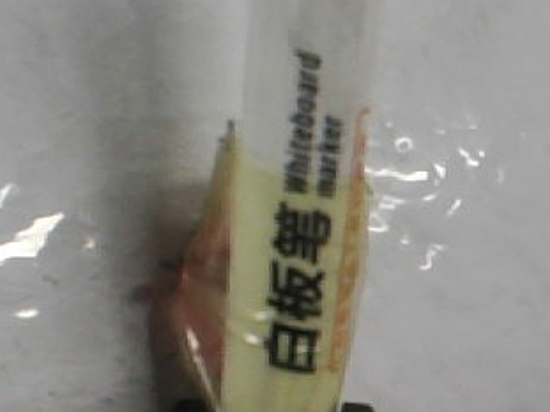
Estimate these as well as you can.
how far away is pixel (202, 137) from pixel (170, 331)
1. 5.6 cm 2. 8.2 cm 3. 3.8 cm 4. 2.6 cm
4

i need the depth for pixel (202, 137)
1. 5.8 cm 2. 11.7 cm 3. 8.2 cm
2

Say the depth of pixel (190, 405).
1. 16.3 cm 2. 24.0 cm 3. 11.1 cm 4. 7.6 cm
3

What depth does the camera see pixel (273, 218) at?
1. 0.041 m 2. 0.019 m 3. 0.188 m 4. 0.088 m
4

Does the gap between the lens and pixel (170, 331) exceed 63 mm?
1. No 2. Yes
2

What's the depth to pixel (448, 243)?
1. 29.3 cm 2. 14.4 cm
2

